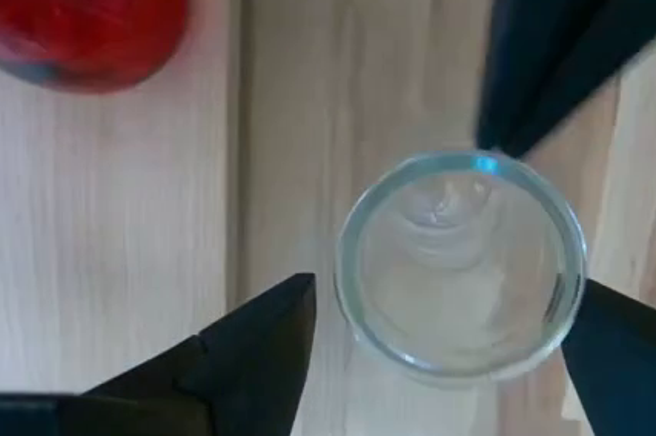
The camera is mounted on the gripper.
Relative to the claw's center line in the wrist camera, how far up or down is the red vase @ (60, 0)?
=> Up: 2.5 inches.
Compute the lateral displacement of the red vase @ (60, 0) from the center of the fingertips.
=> Left: 3.8 inches.
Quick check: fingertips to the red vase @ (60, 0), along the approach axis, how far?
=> ~1.6 inches.
